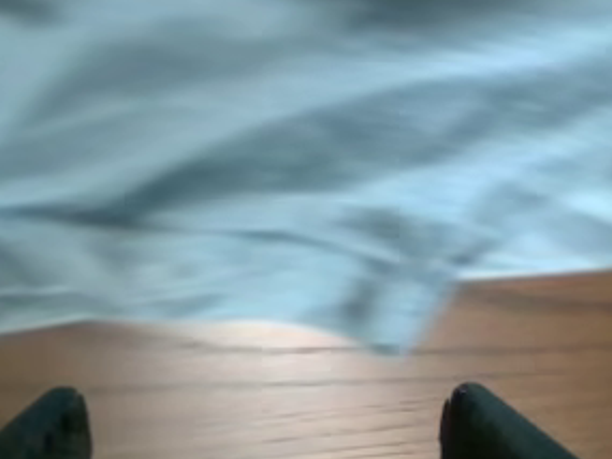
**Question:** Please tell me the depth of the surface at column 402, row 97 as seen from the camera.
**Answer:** 17.8 cm

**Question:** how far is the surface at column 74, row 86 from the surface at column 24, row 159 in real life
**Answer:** 2.3 cm

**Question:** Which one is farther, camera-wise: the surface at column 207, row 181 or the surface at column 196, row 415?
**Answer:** the surface at column 196, row 415

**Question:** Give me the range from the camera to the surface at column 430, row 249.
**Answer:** 20.4 cm

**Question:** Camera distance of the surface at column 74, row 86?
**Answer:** 16.1 cm

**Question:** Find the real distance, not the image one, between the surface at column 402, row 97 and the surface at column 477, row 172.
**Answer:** 3.2 cm

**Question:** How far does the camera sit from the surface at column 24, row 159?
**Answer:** 16.9 cm

